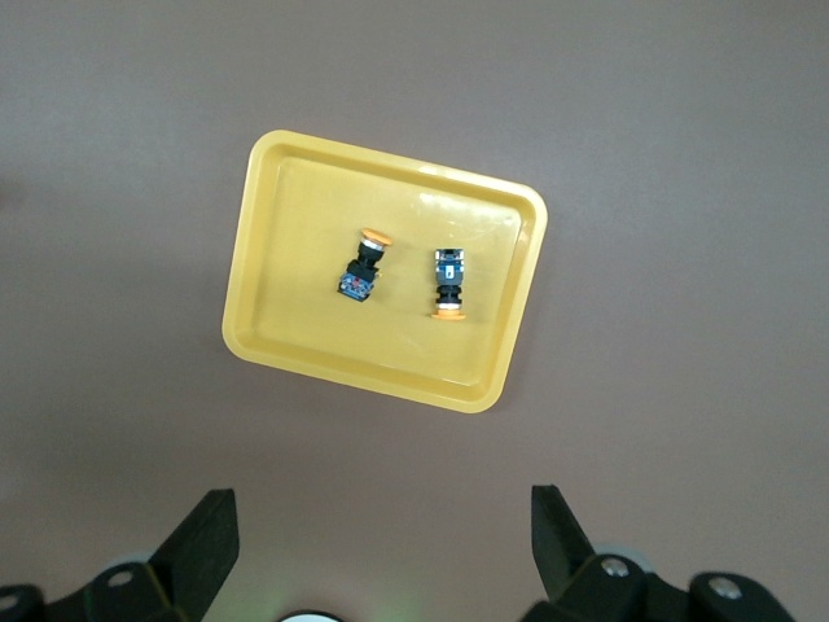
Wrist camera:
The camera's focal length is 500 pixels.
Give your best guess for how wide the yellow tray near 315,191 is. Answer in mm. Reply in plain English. Something like 328 millimetres.
